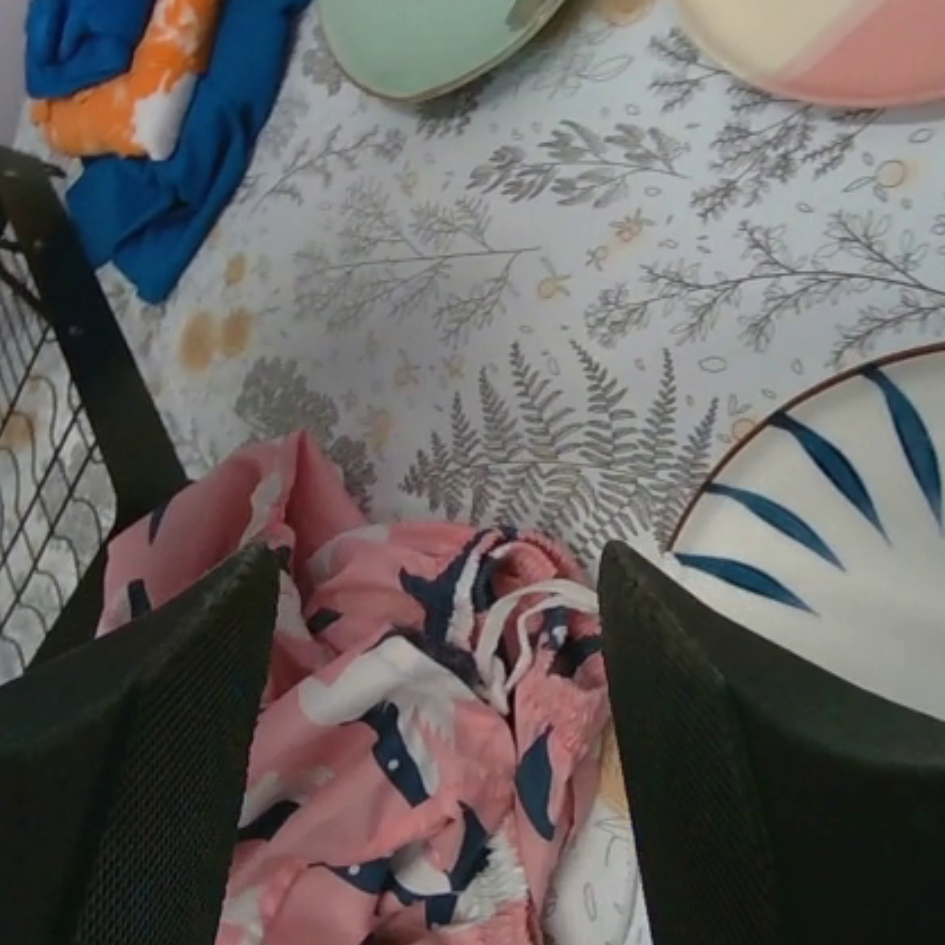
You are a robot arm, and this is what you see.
[request] Is it a move to the right to line the TCP up with the blue-striped plate at 937,527?
[reply] yes
[request] find the forward offset of the pink patterned cloth at 426,765 from the fingertips along the approach axis
No need to be exact. Spell it out.
[reply] four centimetres
[request] What advance is still needed to bring the fingertips level with the blue-striped plate at 937,527? No need to be exact. Spell it out.
[reply] six centimetres
